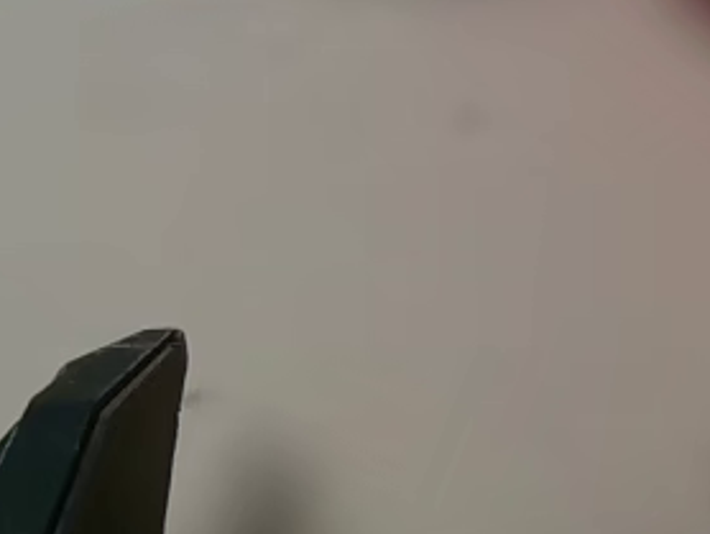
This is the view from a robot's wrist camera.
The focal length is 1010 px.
farther of pixel x=157, y=16 and pixel x=351, y=512 - Pixel x=157, y=16.
pixel x=693, y=292 depth value - 18cm.
camera-to-pixel x=333, y=244 distance - 18cm.
pixel x=294, y=440 depth value - 16cm.
camera-to-pixel x=149, y=272 distance - 17cm.
pixel x=366, y=512 camera range - 15cm.
distance from pixel x=294, y=440 to pixel x=149, y=272 - 4cm.
